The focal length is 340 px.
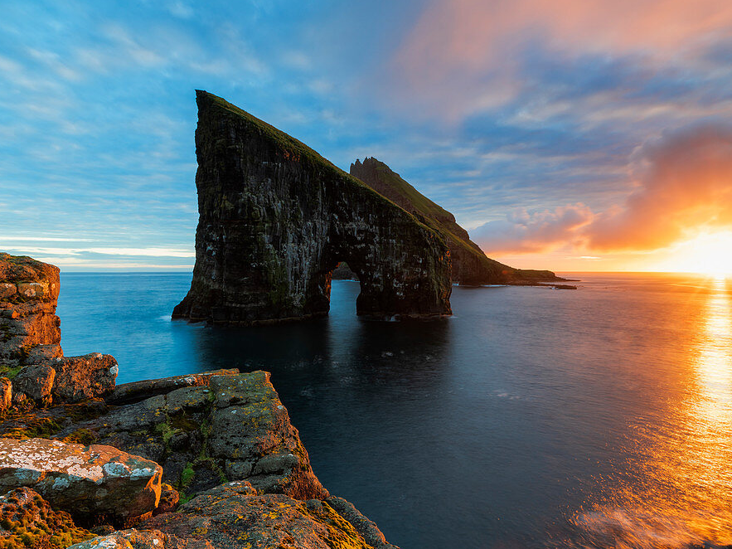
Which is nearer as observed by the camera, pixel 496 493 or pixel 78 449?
pixel 78 449

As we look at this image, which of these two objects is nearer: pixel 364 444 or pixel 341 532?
pixel 341 532

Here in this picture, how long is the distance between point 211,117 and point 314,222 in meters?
23.9

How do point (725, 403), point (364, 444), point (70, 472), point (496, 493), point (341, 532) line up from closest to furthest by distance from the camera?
point (70, 472) → point (341, 532) → point (496, 493) → point (364, 444) → point (725, 403)

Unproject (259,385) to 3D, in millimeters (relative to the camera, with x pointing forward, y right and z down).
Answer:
(12863, -3953, 4110)

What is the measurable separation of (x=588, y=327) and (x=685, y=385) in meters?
35.0

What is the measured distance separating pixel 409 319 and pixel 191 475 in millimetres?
59851

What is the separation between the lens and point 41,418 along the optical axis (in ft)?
30.4

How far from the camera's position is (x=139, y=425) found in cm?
999

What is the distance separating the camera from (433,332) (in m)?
56.1

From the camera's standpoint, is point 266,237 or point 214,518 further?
point 266,237

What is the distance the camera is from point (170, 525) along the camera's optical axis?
609cm

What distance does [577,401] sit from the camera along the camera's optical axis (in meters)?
28.1

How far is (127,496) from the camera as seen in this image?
5.87m

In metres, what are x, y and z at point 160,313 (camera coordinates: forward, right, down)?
(74.81, -44.65, 8.23)

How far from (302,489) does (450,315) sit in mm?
68465

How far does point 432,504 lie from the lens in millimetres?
15910

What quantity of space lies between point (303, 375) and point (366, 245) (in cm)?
3521

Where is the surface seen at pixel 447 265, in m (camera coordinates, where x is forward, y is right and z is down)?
(74.04, 17.84, -2.04)

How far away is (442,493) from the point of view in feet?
54.8

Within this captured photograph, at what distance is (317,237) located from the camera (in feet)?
208

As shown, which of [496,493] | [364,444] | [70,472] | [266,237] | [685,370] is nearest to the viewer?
[70,472]

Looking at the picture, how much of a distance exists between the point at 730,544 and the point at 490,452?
9822 millimetres
